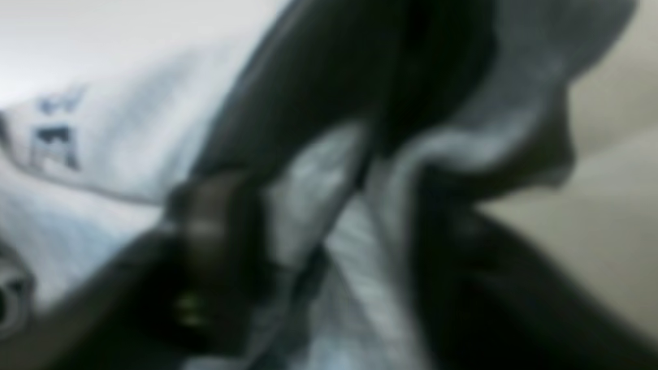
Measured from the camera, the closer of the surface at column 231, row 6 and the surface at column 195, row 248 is the surface at column 195, row 248.
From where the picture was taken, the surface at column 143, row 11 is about 17.1cm away.
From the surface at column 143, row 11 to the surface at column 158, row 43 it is 1.9cm.
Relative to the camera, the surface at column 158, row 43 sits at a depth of 16.2cm.
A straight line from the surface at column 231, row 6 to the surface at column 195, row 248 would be 9.6cm long.
